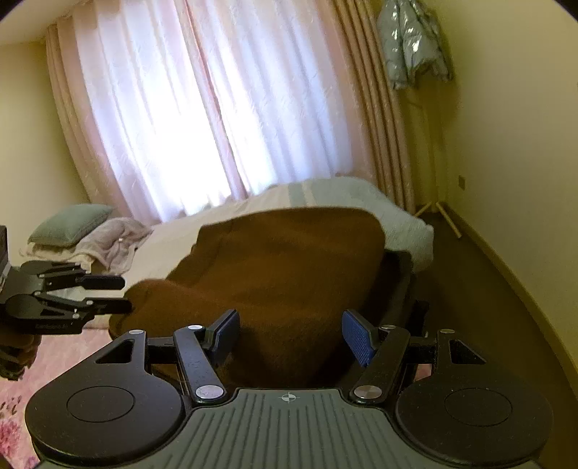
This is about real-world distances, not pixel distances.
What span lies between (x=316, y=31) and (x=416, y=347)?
6.839 ft

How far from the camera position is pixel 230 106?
1691mm

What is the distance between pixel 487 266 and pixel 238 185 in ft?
6.088

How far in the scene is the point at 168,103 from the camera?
163.5 centimetres

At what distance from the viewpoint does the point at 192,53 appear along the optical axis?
1.451m

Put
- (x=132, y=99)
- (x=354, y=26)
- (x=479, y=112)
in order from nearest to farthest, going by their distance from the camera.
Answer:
1. (x=479, y=112)
2. (x=354, y=26)
3. (x=132, y=99)

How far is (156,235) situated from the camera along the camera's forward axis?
1362 millimetres

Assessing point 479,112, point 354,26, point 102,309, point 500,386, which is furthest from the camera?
point 354,26

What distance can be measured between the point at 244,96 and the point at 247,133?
0.284 m

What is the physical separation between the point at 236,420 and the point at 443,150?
7.102 ft

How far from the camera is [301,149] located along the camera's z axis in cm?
186.3

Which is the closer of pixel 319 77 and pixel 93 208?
pixel 93 208

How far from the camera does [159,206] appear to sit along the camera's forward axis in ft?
6.711

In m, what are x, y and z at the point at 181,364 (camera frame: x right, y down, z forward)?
(-0.032, 0.033, 0.067)

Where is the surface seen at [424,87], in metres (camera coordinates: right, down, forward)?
(0.922, -1.152, 1.442)

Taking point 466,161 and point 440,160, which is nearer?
point 466,161

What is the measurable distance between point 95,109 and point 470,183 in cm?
294.5

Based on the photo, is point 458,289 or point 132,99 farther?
point 132,99

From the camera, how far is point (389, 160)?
1789 mm

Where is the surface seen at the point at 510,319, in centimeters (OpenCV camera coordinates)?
(113.3, 35.5, 100.9)

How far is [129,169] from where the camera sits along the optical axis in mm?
1854

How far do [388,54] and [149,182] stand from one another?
203.3cm

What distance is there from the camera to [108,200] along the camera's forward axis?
198.8 centimetres
